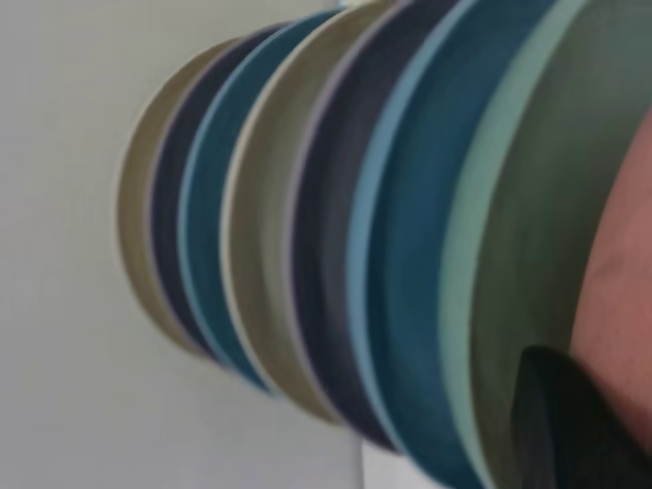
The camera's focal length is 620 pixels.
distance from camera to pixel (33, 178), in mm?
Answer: 403mm
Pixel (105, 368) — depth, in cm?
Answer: 43.4cm
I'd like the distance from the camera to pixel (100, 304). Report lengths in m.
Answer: 0.429m
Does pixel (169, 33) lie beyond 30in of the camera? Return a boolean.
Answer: false
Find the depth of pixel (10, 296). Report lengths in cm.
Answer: 40.3cm
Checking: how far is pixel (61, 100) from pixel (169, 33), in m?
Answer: 0.087m
